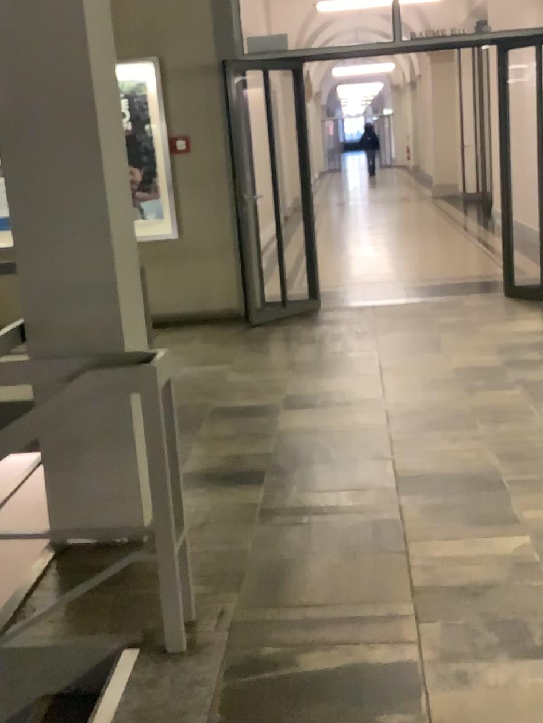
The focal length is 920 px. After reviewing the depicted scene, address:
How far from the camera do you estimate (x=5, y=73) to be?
129 inches

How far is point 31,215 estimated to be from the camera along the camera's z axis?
11.2 ft

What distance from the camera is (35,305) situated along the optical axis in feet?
11.5

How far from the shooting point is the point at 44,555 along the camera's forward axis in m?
3.48

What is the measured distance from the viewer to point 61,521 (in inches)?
142

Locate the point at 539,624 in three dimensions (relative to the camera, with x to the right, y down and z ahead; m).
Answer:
(0.81, 0.79, 2.80)

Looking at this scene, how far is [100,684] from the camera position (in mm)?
2980

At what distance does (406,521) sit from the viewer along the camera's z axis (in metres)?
3.61

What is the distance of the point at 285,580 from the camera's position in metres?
3.23

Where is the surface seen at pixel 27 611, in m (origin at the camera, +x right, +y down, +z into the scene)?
(-0.83, 0.85, 3.23)

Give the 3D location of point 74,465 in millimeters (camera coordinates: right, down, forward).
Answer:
(-749, 392, 3559)

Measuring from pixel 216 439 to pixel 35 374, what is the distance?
1.89 meters

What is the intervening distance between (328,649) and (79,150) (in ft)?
6.35

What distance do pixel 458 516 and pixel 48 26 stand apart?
2.39m

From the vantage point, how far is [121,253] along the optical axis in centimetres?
352

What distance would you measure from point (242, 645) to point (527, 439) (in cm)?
205
